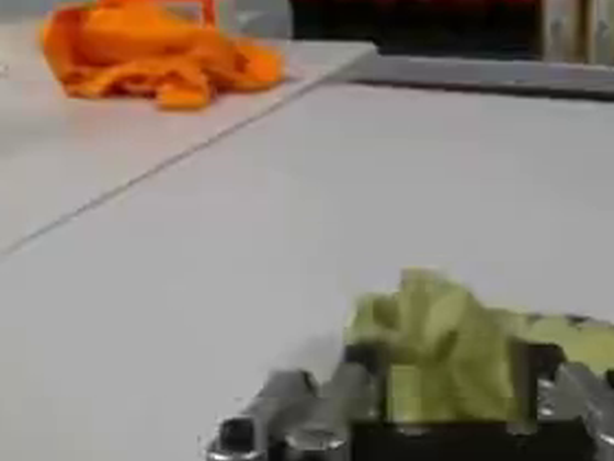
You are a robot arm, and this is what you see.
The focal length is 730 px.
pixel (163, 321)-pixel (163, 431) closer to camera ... Pixel (163, 431)
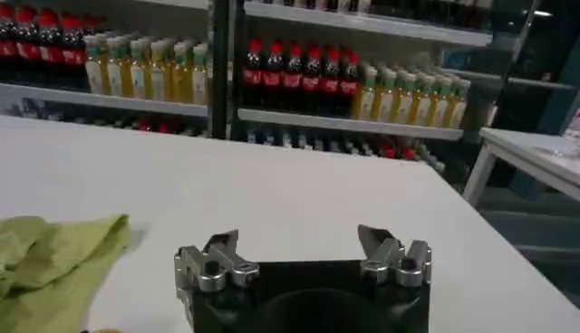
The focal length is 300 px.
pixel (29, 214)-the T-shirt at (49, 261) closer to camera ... The T-shirt at (49, 261)
